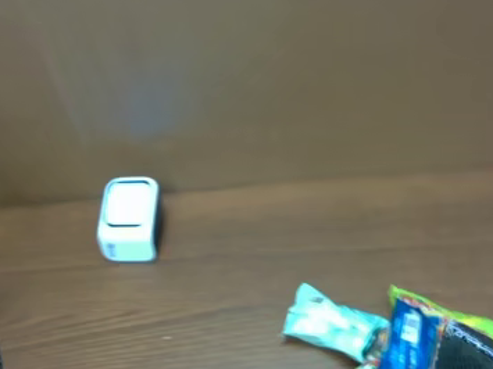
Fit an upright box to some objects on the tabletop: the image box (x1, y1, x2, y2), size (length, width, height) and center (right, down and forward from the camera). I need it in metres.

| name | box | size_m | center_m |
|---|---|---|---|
| light blue candy wrapper | [283, 283, 389, 363] | [0.115, 0.068, 0.046] | [0.113, 0.189, 0.598] |

